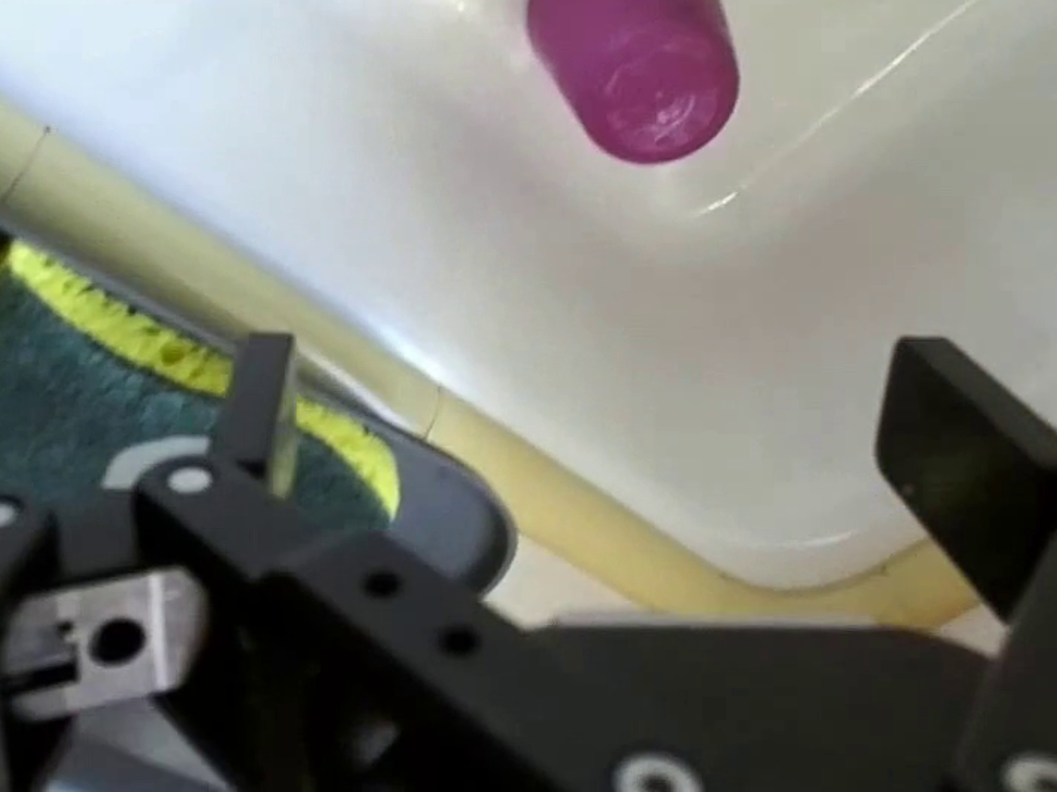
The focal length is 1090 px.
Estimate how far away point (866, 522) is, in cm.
42.5
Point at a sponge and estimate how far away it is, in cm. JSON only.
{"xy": [72, 390], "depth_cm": 25.0}
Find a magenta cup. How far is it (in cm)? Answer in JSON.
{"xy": [632, 38], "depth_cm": 37.7}
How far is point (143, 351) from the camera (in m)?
0.252
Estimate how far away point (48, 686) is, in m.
0.112
